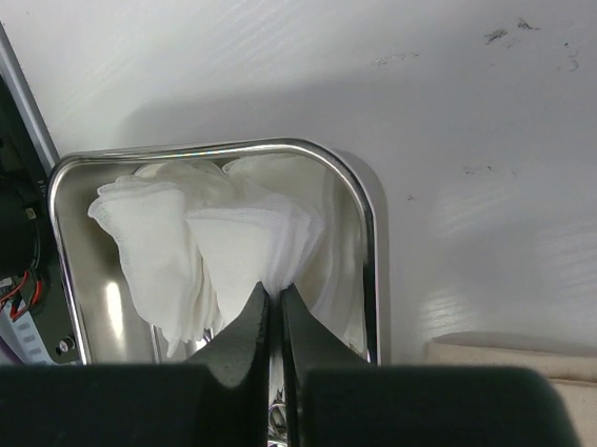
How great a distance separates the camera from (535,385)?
3.4 cm

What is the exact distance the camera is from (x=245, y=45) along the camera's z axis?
17.3 centimetres

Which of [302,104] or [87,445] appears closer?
[87,445]

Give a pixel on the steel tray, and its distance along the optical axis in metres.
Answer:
[372,245], 0.157 metres

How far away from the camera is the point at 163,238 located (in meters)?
0.17

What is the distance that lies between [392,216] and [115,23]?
0.17m

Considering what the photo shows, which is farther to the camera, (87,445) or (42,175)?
(42,175)

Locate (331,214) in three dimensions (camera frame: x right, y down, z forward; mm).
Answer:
(12, -4, 159)

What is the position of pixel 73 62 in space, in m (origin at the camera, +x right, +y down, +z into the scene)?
(-0.125, -0.089, 0.220)

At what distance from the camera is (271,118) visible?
0.18 metres

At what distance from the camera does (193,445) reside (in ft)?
0.11

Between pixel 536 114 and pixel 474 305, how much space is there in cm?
7.1

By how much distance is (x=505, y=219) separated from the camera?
0.15 meters

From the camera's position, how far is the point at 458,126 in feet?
0.48

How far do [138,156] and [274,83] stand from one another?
65 millimetres

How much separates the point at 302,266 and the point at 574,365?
0.10 meters

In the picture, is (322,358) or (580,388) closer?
(322,358)

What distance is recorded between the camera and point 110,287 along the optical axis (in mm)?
213
